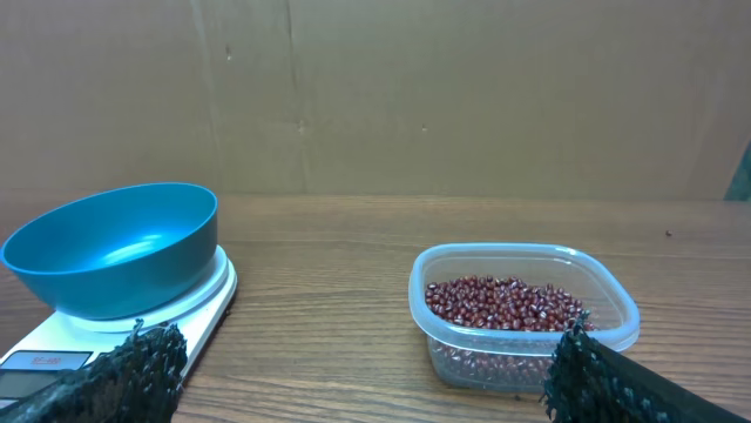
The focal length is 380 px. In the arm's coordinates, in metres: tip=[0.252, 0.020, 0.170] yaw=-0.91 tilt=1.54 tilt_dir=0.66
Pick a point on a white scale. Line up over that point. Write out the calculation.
White scale: pixel (66, 342)
Spot straight below the gripper: below the picture
Offset right in the picture ≈ -0.261 m
Offset up in the picture ≈ 0.164 m
Picture right, in the arm's axes = (cos(yaw), sin(yaw)) = (cos(-0.91), sin(-0.91)) = (0.614, -0.790)
Picture up, in the arm's axes = (-sin(yaw), cos(yaw)) = (0.790, 0.614)
Move = offset right * picture right + offset up * picture up = -0.261 * (0.614, -0.790) + 0.164 * (0.790, 0.614) = (-0.031, 0.307) m
New position = tip + move = (0.252, 0.020) + (-0.031, 0.307) = (0.221, 0.327) m
Distance to move = sqrt((-0.031)^2 + 0.307^2) = 0.309 m
Lined up to begin with (within 0.02 m)? 0.309 >= 0.02, so no
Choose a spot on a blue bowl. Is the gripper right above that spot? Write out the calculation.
Blue bowl: pixel (113, 276)
Spot straight below the gripper: below the picture
Offset right in the picture ≈ -0.196 m
Offset up in the picture ≈ 0.161 m
Picture right, in the arm's axes = (cos(yaw), sin(yaw)) = (cos(-0.91), sin(-0.91)) = (0.614, -0.790)
Picture up, in the arm's axes = (-sin(yaw), cos(yaw)) = (0.790, 0.614)
Move = offset right * picture right + offset up * picture up = -0.196 * (0.614, -0.790) + 0.161 * (0.790, 0.614) = (0.007, 0.254) m
New position = tip + move = (0.252, 0.020) + (0.007, 0.254) = (0.259, 0.274) m
Distance to move = sqrt(0.007^2 + 0.254^2) = 0.254 m
Lined up (within 0.02 m)? 0.254 >= 0.02, so no
